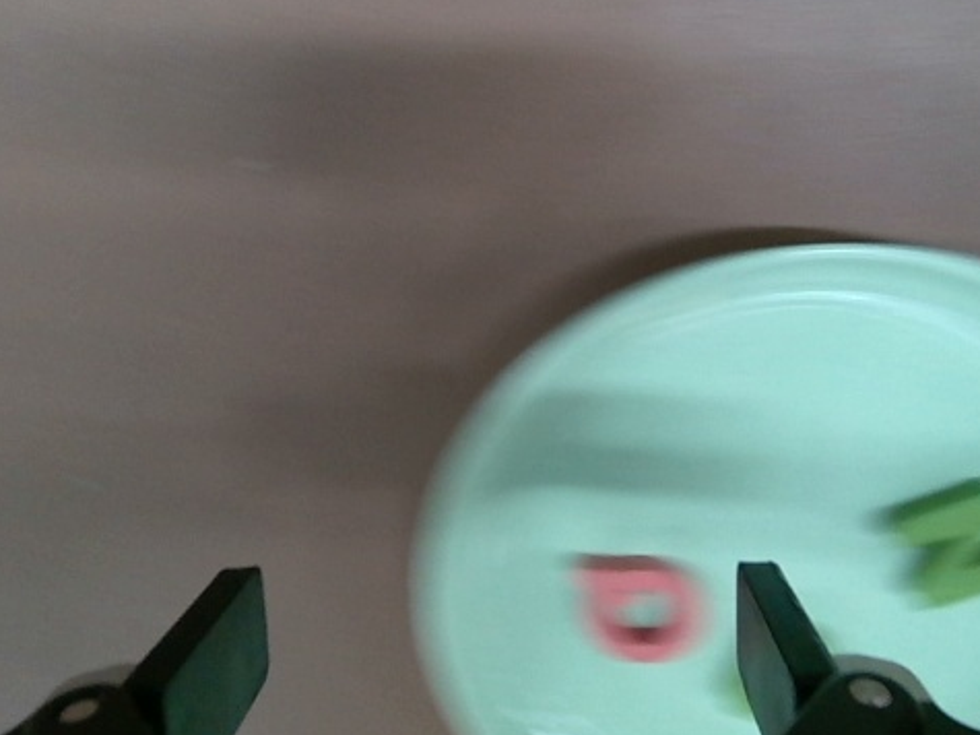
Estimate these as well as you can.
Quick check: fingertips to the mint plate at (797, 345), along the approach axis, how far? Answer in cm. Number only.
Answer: 4.2
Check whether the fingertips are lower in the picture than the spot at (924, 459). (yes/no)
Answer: yes
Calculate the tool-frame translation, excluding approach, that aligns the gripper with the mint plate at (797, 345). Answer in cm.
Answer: 7.3 to the right and 4.0 up
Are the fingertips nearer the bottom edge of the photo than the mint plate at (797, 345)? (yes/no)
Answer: yes
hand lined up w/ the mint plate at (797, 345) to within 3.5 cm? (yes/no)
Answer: no
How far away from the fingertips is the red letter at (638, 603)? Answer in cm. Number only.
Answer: 7.8
